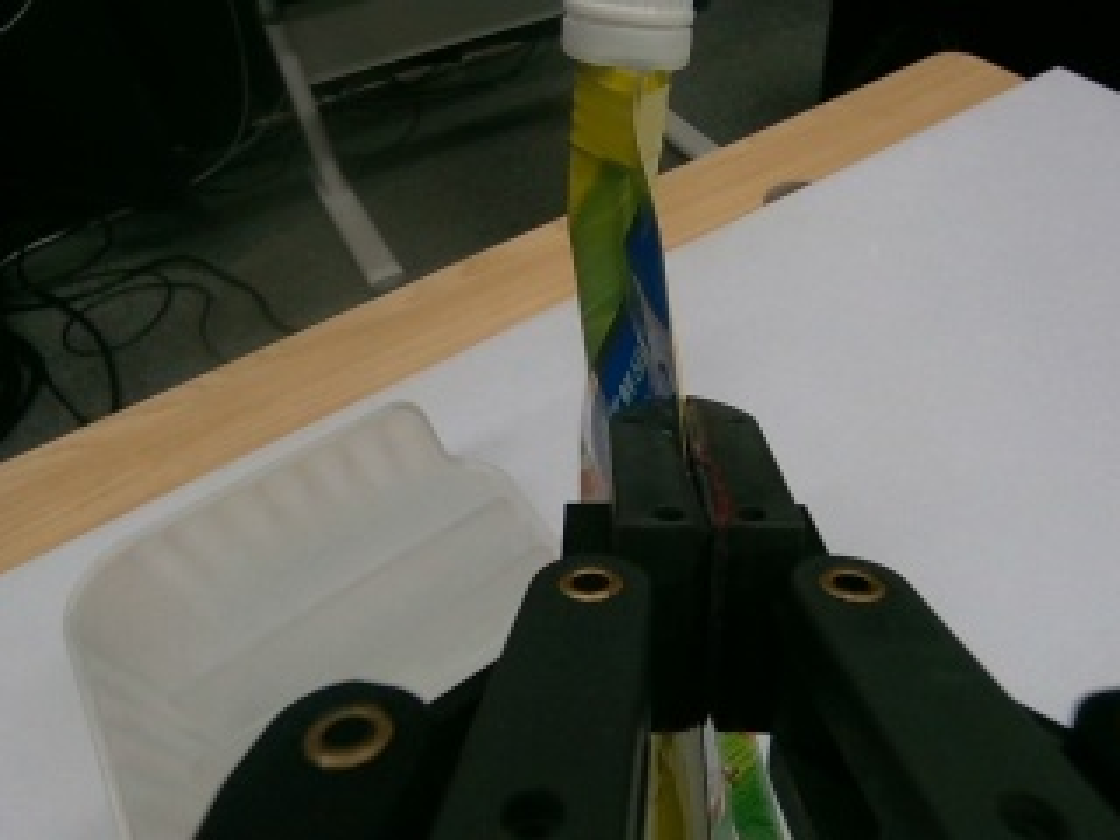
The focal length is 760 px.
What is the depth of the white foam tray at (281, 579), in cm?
25.8
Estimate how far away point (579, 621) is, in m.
0.067
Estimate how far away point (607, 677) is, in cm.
6.1
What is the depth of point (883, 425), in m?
0.363
